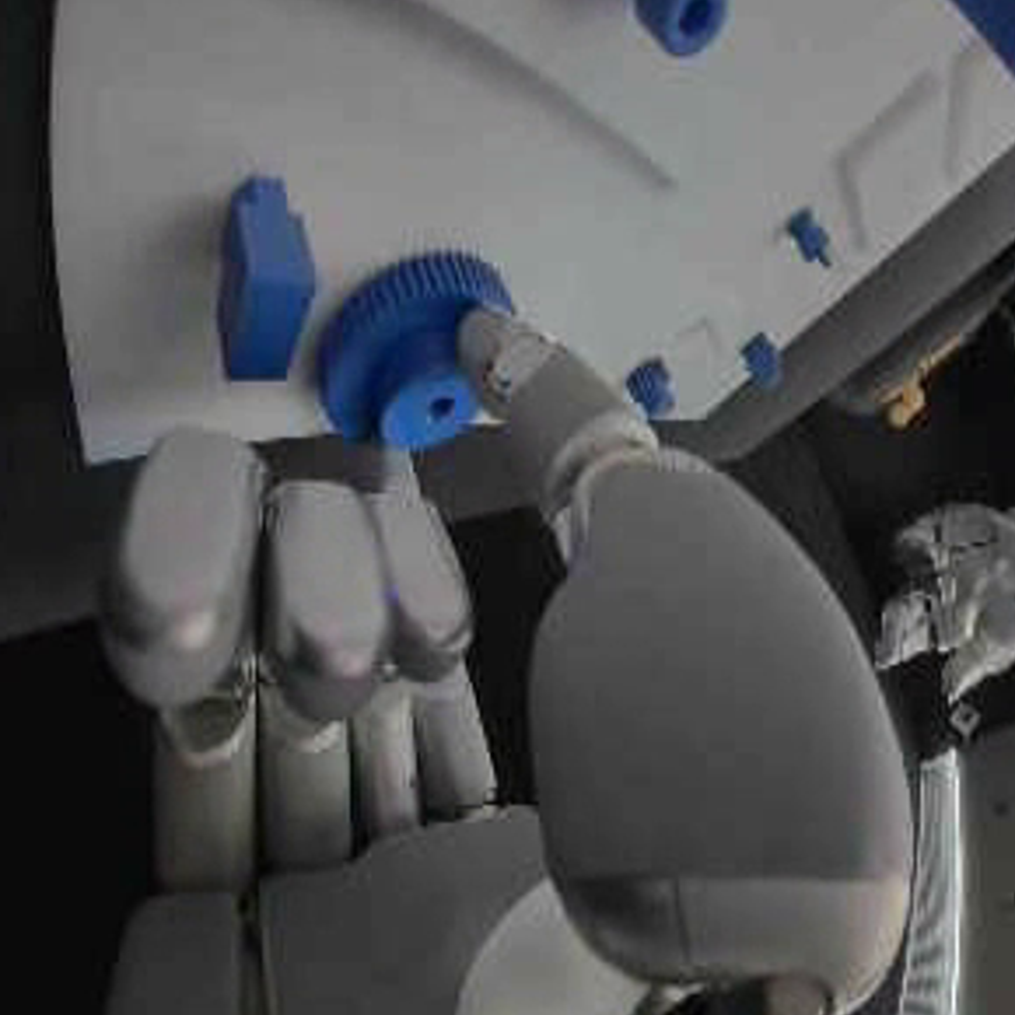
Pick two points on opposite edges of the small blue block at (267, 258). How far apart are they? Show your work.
Real size ≈ 3.0 cm
Opposite edges: (267, 180), (267, 376)
Size in the image = 376 - 180 = 196 px
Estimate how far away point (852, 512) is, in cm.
207.7
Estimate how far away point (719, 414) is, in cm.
41.0
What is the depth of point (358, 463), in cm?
18.1
